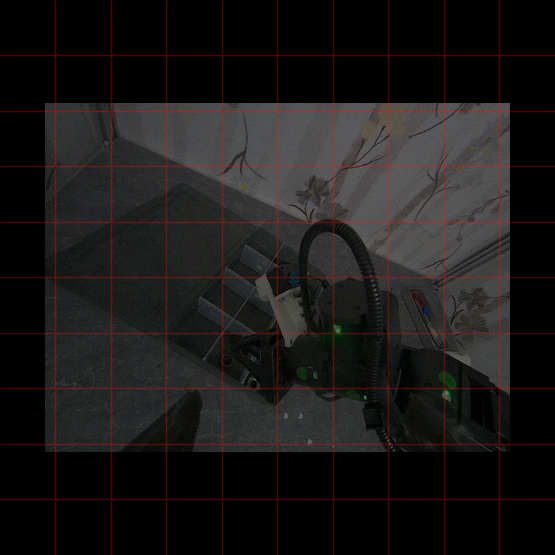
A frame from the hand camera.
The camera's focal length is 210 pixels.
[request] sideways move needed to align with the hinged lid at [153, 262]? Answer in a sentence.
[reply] The TCP must translate sideways to align with the hinged lid at [153, 262], by 27.1 cm left.
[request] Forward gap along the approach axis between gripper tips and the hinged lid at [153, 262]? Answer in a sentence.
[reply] For the fingertips to be even with the hinged lid at [153, 262], the arm must advance 30.0 cm.
